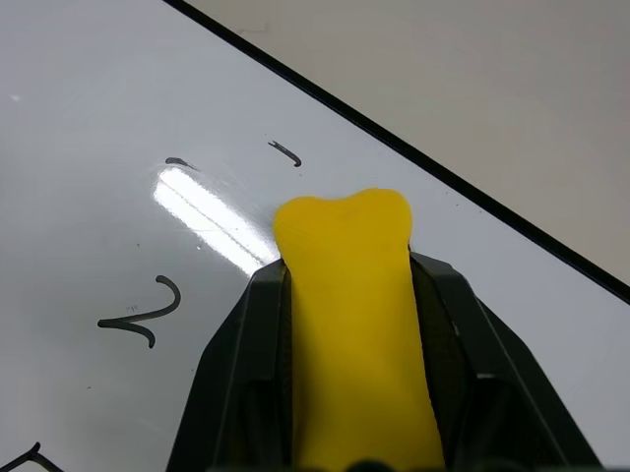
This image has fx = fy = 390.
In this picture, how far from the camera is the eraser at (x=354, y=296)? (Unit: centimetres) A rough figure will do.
9 centimetres.
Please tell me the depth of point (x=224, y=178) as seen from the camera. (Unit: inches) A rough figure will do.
5 inches.
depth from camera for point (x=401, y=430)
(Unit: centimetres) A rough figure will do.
7 centimetres.
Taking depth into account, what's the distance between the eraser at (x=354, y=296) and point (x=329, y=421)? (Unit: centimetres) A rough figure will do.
3 centimetres.
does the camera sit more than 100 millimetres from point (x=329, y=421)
No.
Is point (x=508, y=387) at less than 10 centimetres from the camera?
Yes.
